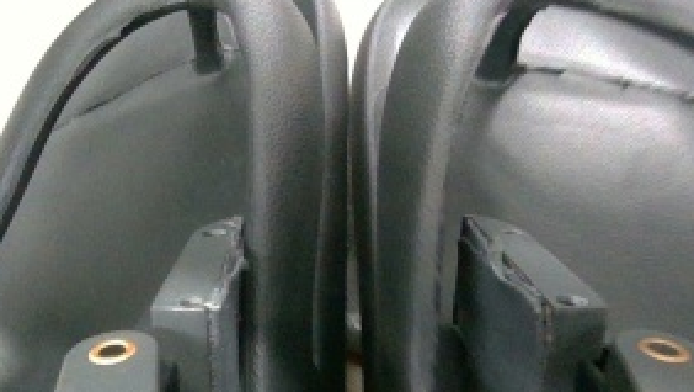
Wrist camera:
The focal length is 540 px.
**What is the direct line distance between the surface at x=577, y=304 and the surface at x=8, y=48? No need to be exact.**
Estimated: 274 mm.

**For this image, is the surface at x=577, y=304 less than 200 mm away from the camera?**
yes

**So how far away from us is the surface at x=28, y=23 in this picture? No need to be exact.**
Roughly 259 mm.

